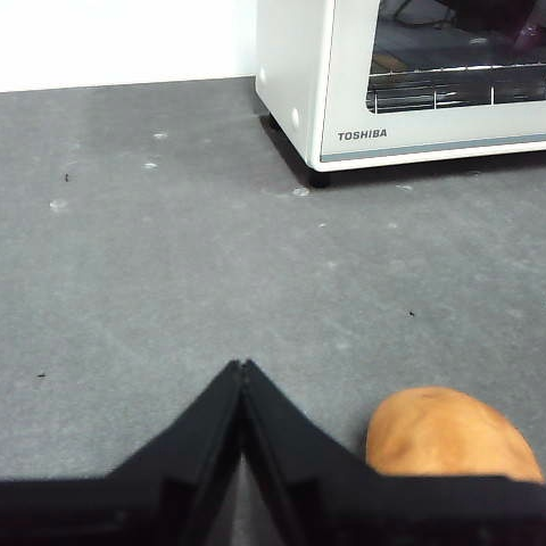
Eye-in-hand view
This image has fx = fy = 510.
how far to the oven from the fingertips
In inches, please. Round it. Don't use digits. Fourteen inches
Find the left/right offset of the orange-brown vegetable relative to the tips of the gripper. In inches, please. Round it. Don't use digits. Right by three inches
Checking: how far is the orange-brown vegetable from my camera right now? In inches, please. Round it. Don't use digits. Seven inches
